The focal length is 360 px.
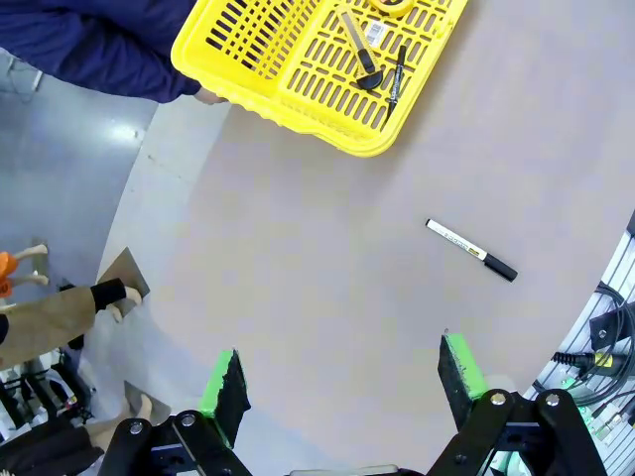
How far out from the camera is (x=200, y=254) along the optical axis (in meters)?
0.563

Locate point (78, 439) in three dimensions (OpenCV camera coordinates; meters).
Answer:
(-1.098, 0.920, 1.214)

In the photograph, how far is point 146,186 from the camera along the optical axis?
1719 millimetres

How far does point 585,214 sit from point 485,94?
20.9 centimetres

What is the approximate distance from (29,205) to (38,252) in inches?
17.21

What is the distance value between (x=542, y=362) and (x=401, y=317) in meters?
0.217

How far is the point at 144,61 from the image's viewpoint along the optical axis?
572 mm

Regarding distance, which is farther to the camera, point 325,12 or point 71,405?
point 71,405

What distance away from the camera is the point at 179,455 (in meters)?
0.085

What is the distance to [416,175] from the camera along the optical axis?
1.472 ft

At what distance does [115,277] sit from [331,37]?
6.189ft

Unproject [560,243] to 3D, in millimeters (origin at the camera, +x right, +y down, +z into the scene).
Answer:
(318, 3, 393)

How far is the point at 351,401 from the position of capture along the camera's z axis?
1.637 ft

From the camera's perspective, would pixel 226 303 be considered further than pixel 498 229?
Yes

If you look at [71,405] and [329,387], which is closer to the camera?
[329,387]

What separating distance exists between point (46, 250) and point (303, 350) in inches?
98.21

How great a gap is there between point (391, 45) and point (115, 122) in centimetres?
188.2

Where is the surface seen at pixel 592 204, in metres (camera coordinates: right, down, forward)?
(0.367, -0.048, 0.374)

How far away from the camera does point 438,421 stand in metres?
0.460

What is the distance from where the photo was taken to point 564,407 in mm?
82

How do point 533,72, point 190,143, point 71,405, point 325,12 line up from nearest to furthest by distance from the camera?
point 533,72, point 325,12, point 190,143, point 71,405

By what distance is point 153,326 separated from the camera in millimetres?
1759

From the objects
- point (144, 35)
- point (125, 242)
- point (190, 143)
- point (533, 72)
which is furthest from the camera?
point (125, 242)
